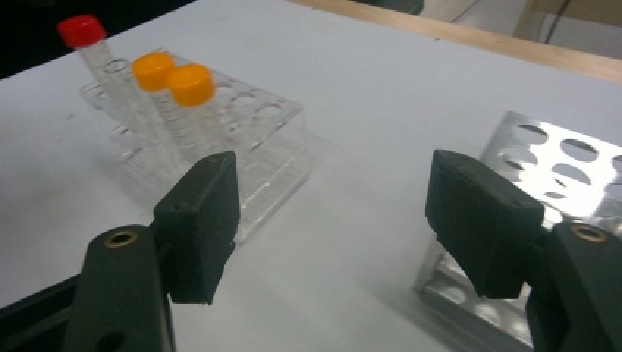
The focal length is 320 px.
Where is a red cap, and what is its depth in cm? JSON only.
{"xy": [81, 30], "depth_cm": 18.3}
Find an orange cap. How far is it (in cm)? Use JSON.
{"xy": [191, 84], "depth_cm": 14.5}
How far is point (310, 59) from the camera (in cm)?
39.5
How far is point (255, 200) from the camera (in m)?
0.24
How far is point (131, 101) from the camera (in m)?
0.22
